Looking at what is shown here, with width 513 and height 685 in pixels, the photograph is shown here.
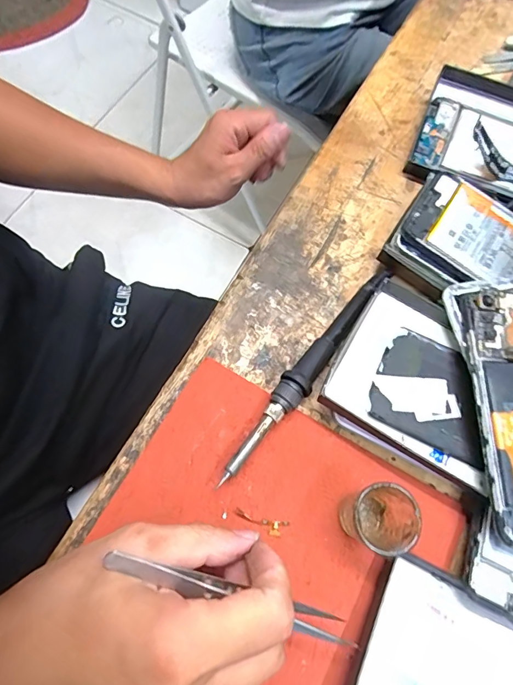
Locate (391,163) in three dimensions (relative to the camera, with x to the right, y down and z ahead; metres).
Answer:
(0.118, -0.156, 0.378)

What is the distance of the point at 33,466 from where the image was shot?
16.19 inches

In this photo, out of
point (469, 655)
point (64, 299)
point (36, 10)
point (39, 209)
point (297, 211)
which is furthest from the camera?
point (36, 10)

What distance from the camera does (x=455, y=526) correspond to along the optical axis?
27.7cm

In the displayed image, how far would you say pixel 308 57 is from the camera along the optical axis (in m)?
0.645

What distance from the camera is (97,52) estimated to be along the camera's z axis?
1282 mm

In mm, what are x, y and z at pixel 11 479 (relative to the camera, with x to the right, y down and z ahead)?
(-226, 127, 399)

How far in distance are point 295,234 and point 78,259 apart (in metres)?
0.274

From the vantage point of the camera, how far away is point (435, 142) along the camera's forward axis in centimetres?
36.6

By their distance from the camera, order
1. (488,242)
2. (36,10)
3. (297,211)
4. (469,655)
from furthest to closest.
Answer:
(36,10), (297,211), (488,242), (469,655)

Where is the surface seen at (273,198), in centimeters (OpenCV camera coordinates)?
(4.4, -38.1, 114.9)

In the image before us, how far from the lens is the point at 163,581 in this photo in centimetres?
18.5

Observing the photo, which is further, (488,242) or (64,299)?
(64,299)

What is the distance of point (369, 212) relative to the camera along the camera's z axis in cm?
36.1

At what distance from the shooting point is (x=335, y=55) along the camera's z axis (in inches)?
25.03

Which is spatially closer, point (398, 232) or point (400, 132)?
point (398, 232)

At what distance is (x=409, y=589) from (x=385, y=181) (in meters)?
0.306

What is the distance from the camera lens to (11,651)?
0.162m

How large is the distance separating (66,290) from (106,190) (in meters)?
0.115

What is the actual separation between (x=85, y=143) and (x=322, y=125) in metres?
0.493

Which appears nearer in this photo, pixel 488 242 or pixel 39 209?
pixel 488 242

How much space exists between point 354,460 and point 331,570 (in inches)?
2.65

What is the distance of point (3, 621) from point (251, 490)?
0.143 m
